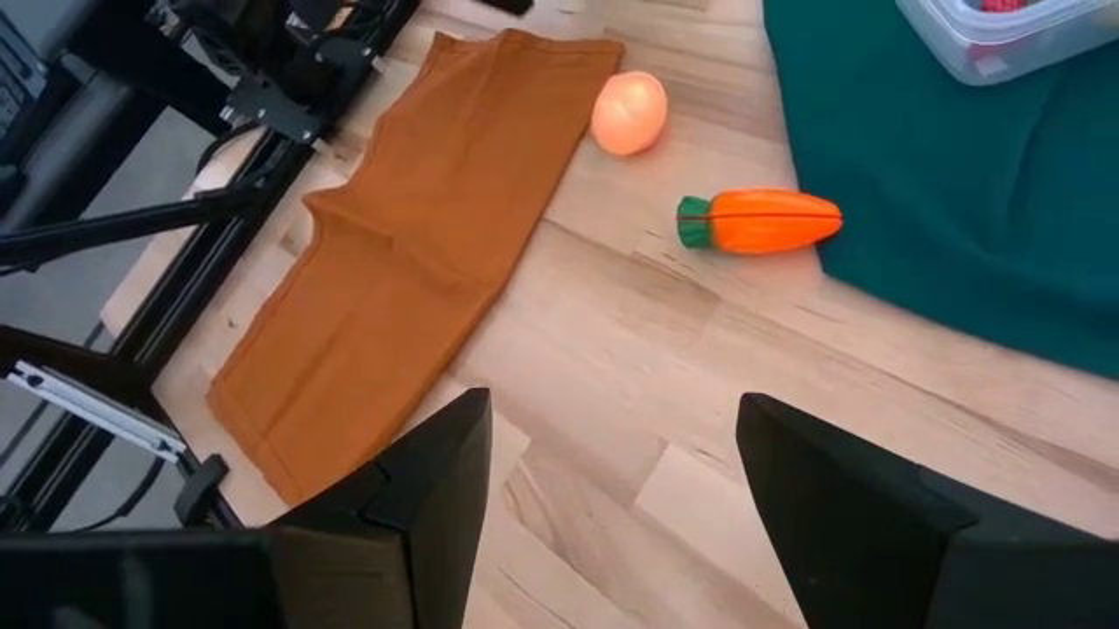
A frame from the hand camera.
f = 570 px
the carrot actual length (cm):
9
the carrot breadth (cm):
4
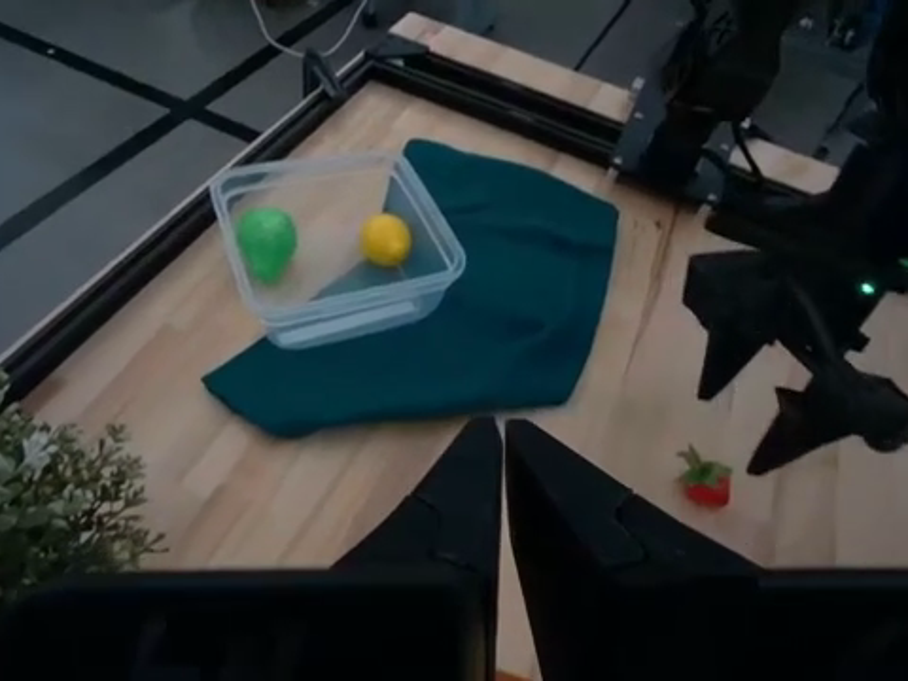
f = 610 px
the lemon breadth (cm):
4
